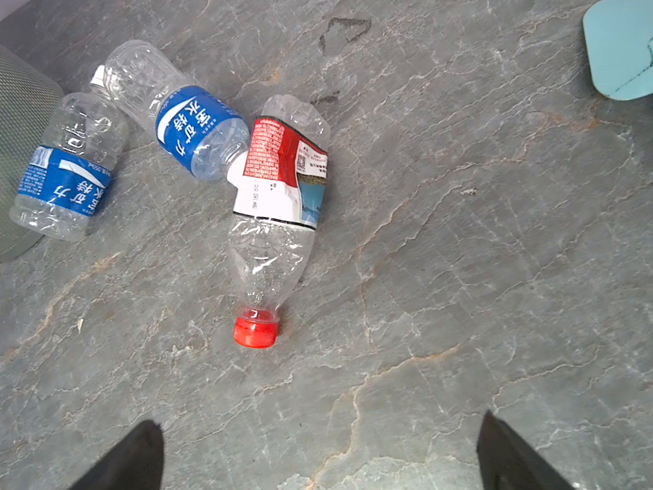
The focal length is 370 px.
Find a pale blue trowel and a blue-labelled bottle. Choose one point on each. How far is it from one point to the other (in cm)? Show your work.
Pale blue trowel: at (652, 47), depth: about 22.6 cm
Blue-labelled bottle: at (194, 125), depth: about 29.5 cm
Difference in the image plane: about 30.3 cm
Depth difference = 29.5 - 22.6 = 6.9 cm
Distance = sqrt(difference in the image plane^2 + depth difference^2) = sqrt(30.3^2 + 6.9^2) = 31.1 cm
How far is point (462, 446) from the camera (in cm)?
23.6
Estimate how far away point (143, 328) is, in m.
0.337
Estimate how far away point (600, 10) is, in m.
0.263
